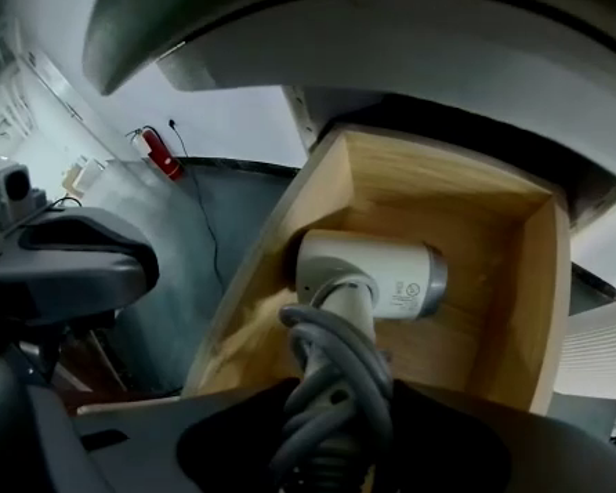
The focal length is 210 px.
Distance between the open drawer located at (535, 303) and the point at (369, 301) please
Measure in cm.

12.9 cm

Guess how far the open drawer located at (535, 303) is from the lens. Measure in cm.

9.4 cm

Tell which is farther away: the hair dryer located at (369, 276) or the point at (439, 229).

The point at (439, 229)

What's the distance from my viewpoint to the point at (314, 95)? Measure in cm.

16.7 cm

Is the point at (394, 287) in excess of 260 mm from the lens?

No

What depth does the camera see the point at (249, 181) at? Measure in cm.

129.3 cm

